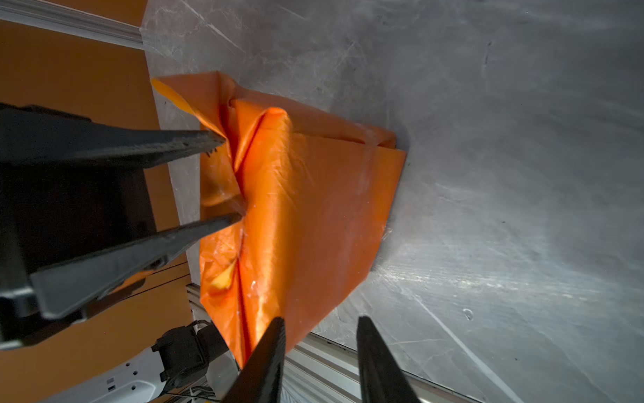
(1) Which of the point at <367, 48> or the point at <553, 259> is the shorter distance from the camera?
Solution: the point at <553, 259>
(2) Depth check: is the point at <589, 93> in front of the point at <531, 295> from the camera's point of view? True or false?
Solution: true
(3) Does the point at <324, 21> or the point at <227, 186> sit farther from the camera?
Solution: the point at <324, 21>
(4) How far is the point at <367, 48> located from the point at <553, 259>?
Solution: 0.201 m
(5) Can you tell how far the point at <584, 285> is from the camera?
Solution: 0.142 m
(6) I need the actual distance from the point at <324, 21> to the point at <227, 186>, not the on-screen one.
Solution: 0.200 m
